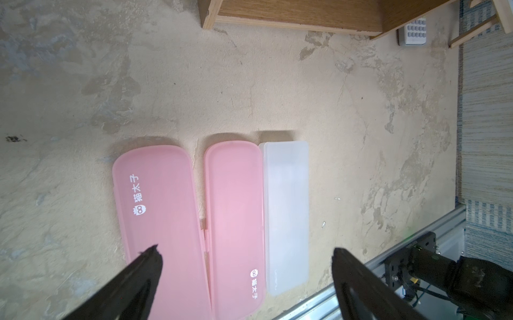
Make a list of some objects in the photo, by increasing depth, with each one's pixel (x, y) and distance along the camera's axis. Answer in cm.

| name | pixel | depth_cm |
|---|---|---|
| pink plastic case | [154, 188] | 18.2 |
| pink plastic case | [234, 232] | 22.4 |
| white remote control | [414, 33] | 35.9 |

